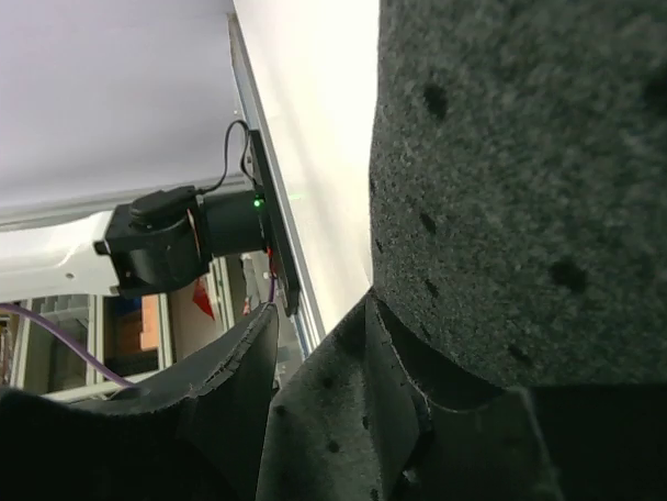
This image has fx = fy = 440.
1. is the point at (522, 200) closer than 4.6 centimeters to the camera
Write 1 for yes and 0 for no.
0
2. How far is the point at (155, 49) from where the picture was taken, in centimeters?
56.4 centimeters.
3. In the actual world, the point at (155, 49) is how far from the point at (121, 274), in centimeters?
33.6 centimeters.
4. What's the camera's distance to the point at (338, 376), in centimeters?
13.7 centimeters.
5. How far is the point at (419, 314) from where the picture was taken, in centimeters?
10.6 centimeters.
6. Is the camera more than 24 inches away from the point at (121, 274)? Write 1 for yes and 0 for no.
0
